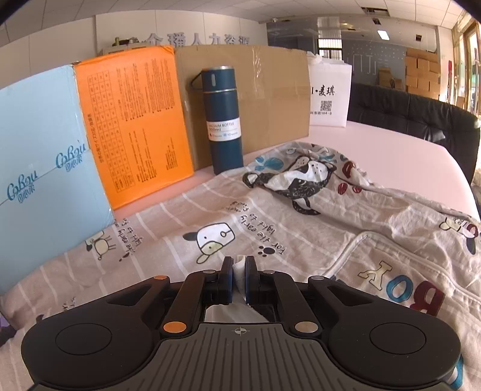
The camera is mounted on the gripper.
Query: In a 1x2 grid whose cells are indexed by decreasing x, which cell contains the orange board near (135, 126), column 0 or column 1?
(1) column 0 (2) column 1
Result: 2
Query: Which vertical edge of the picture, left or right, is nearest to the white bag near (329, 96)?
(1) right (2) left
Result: 1
